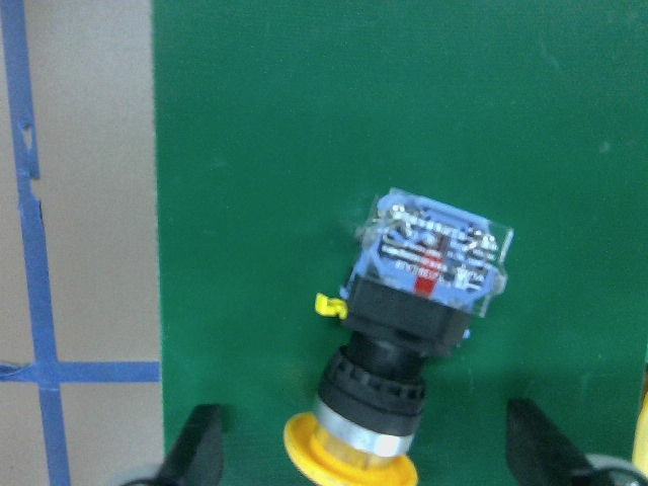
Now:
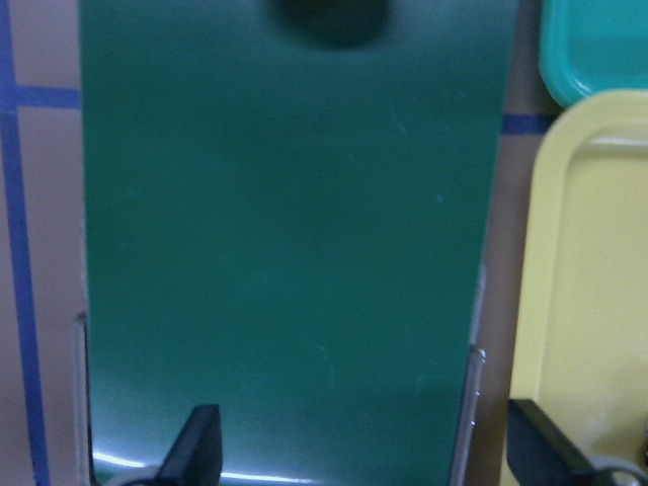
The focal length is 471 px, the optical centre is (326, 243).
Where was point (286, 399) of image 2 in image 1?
out of view
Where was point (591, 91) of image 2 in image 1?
out of view
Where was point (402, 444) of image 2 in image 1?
out of view
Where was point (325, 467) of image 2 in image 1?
out of view
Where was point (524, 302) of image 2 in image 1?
out of view
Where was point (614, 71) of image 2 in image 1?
out of view
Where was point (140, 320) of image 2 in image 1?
out of view
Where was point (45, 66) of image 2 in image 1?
[87, 337]
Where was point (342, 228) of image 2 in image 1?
out of view
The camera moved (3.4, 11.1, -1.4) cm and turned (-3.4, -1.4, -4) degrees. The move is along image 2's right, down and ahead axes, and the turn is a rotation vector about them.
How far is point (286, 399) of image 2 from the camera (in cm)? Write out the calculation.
Same point in image 1: out of view, so can't triangulate
Estimated depth ≈ 18.7 cm
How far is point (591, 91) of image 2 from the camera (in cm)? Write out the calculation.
Same point in image 1: out of view, so can't triangulate
Estimated depth ≈ 20.8 cm
